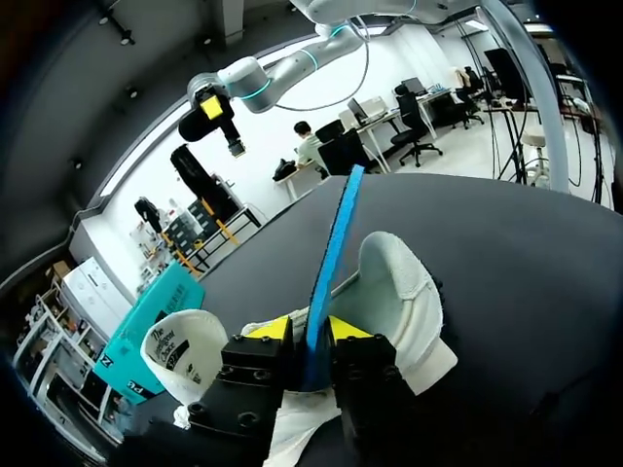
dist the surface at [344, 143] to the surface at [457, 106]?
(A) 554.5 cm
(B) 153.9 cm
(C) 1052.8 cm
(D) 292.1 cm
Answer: D
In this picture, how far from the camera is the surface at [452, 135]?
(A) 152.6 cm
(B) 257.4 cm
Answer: B
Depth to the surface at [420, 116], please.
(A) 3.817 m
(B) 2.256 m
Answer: B
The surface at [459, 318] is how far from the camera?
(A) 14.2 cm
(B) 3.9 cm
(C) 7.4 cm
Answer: A
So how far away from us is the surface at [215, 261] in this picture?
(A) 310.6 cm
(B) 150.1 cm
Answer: A
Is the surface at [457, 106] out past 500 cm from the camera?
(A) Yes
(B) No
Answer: B
